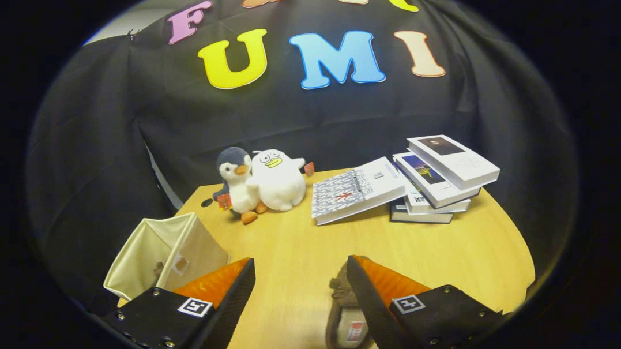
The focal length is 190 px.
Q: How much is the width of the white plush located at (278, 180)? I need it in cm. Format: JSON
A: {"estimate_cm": 15.8}
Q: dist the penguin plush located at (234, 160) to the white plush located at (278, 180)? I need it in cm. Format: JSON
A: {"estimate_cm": 13.5}
